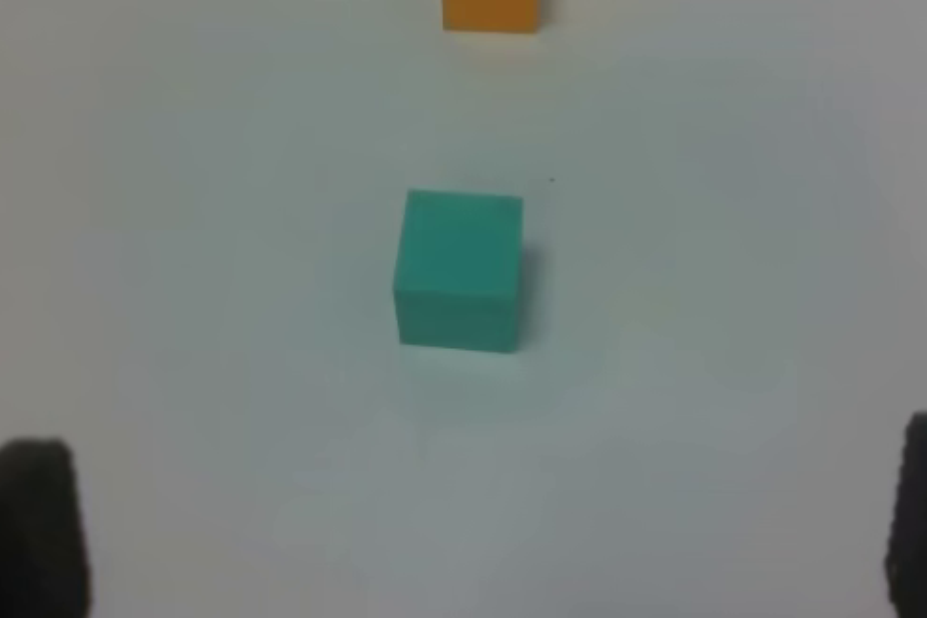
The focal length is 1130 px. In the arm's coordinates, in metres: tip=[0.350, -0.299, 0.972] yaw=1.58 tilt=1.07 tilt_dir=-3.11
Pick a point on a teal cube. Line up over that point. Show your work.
Teal cube: at (460, 268)
Spot straight below the gripper: below the image
Offset right in the image ≈ -0.002 m
Offset up in the image ≈ 0.164 m
Image right, in the arm's axes = (cos(yaw), sin(yaw)) = (cos(1.58), sin(1.58)) = (-0.009, 1.000)
Image up, in the arm's axes = (-sin(yaw), cos(yaw)) = (-1.000, -0.009)
Move = offset right × image right + offset up × image up = -0.002 × (-0.009, 1.000) + 0.164 × (-1.000, -0.009) = (-0.164, -0.003) m
Target = tip + move = (0.350, -0.299) + (-0.164, -0.003) = (0.186, -0.302) m
Length of the move = √((-0.164)² + (-0.003)²) = 0.164 m
Lined up to begin with (within 0.02 m)? 0.164 ≥ 0.02, so no
